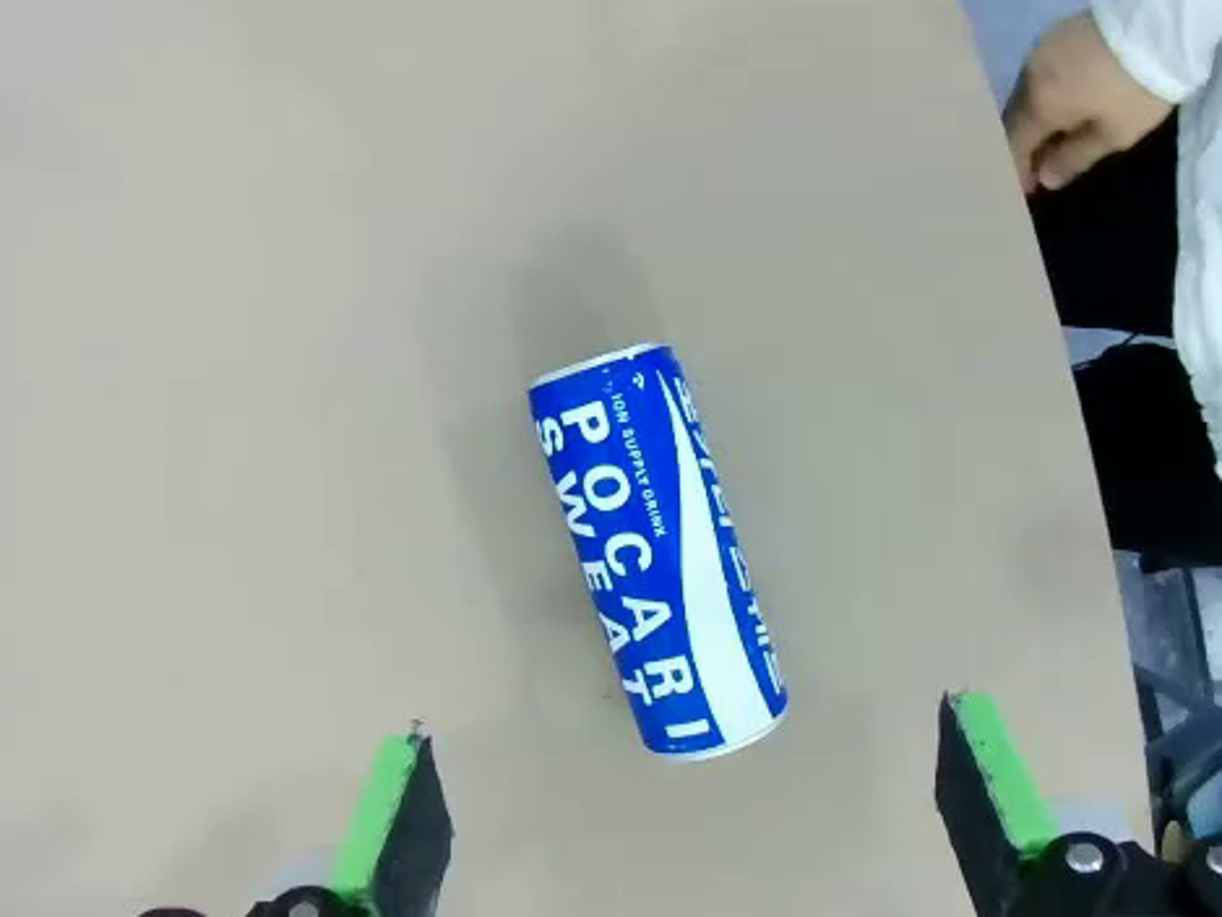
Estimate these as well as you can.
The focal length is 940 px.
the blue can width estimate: 4.9 centimetres
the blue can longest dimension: 12.9 centimetres
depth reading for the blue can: 27.9 centimetres
